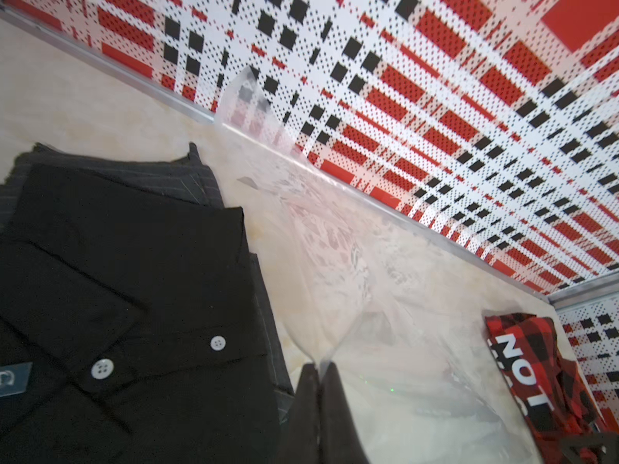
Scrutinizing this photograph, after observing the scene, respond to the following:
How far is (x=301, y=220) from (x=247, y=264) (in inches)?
5.09

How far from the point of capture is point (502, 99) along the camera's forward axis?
36.3 centimetres

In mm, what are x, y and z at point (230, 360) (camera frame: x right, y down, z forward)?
(-65, 100, 220)

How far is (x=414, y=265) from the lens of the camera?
45.3cm

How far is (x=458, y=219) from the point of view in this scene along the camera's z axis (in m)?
0.549

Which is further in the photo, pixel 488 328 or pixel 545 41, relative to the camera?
pixel 488 328

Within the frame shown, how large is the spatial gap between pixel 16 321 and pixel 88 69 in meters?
0.308

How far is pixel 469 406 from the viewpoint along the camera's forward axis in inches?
14.06

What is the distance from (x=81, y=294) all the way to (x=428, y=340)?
405 mm

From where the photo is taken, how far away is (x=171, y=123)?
355mm

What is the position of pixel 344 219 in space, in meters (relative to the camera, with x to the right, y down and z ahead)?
(0.058, -0.019, 0.425)

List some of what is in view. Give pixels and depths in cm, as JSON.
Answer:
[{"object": "black folded shirt", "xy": [103, 281], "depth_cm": 21.2}]

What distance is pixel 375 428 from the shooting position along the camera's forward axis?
281 mm

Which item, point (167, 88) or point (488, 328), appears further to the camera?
point (488, 328)

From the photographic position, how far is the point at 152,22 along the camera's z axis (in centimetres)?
34.5

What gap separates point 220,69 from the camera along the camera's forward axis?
382 mm

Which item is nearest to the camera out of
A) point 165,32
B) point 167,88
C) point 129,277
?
point 129,277

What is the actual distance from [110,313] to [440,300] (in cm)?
44.4
